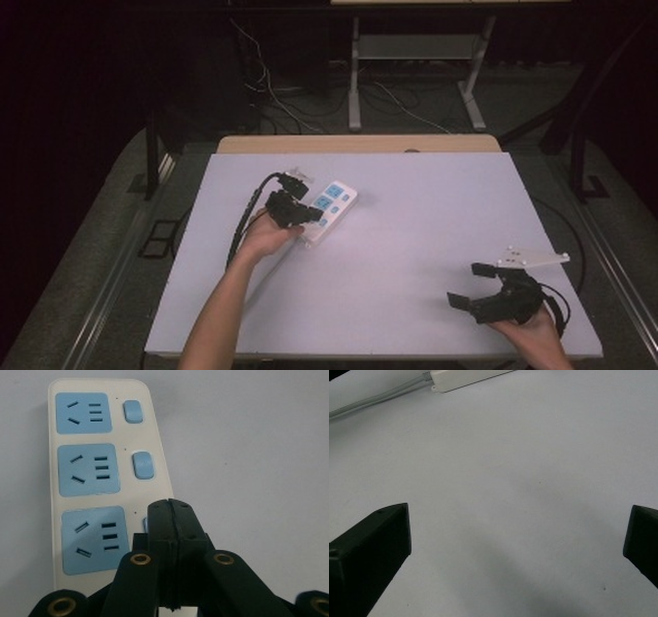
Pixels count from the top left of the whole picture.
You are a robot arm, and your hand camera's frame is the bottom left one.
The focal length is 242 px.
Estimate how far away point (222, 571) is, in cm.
6.6
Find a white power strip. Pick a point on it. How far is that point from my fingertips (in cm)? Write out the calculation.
Where the fingertips would meet: at (167, 518), depth ≈ 11.2 cm
White power strip: at (104, 482), depth ≈ 13.9 cm
Ahead = object depth − fingertip depth = 13.9 − 11.2 = 2.7 cm
Right of the fingertips ≈ -3.4 cm
Down from the fingertips ≈ -1.9 cm
Total distance = √(ahead² + right² + down²) = √(2.7² + (-3.4)² + (-1.9)²) = 4.7 cm
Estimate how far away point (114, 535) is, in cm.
12.9
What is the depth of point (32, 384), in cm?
19.5
